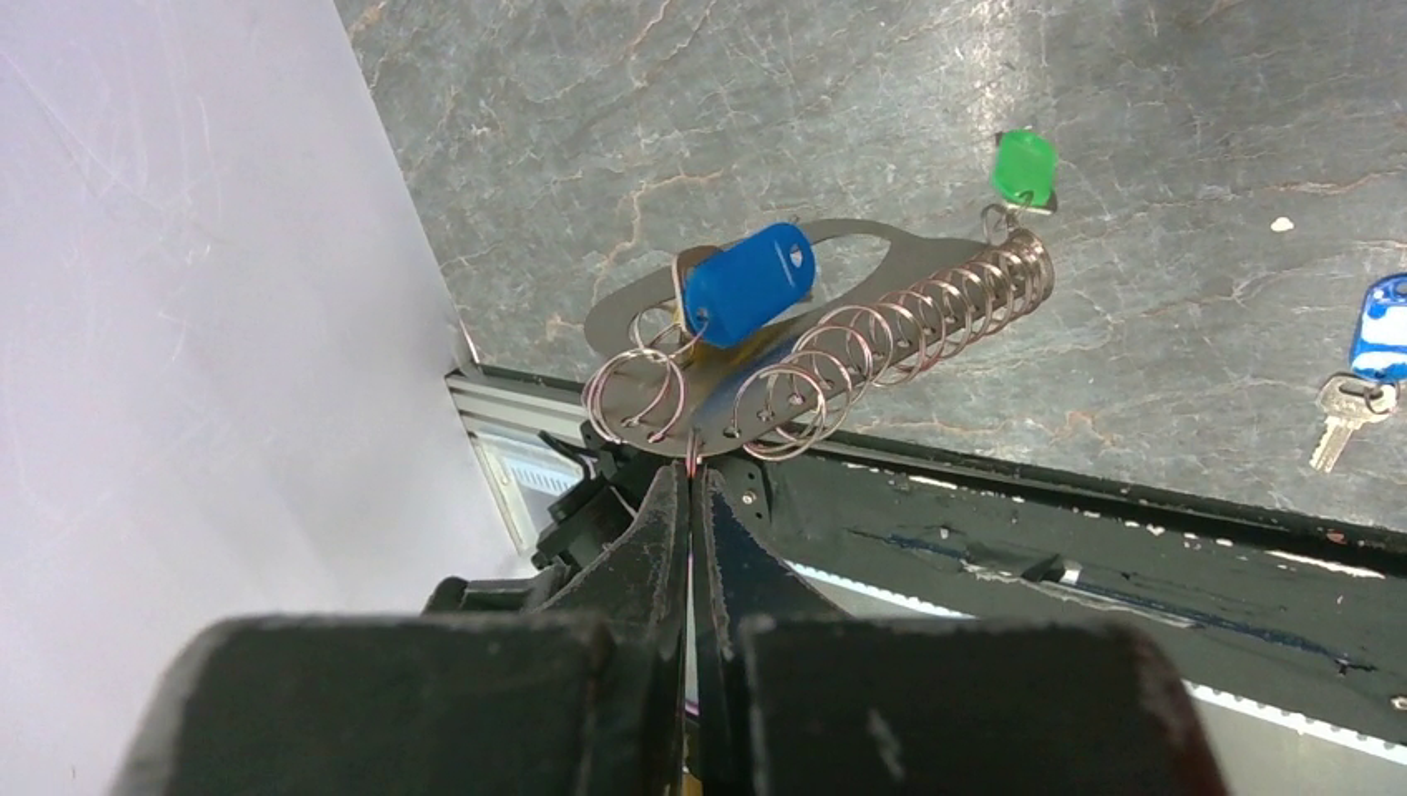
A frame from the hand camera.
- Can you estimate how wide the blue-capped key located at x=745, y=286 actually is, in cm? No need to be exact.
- 2 cm
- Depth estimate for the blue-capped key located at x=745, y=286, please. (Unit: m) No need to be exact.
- 0.19 m
